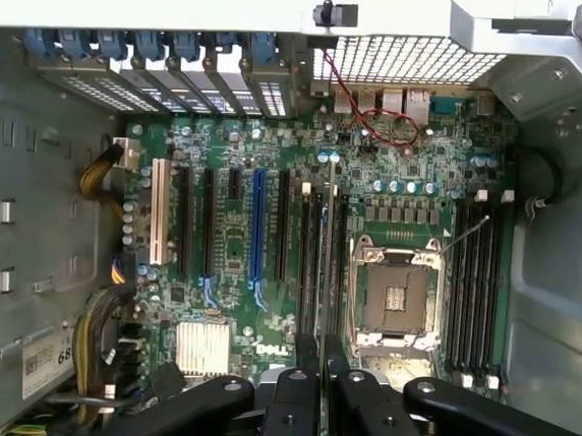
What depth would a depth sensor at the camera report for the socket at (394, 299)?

Roughly 32.8 cm from the viewpoint.

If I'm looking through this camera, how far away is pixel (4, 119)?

Roughly 21.2 cm from the viewpoint.

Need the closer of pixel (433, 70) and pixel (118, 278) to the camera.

Pixel (433, 70).

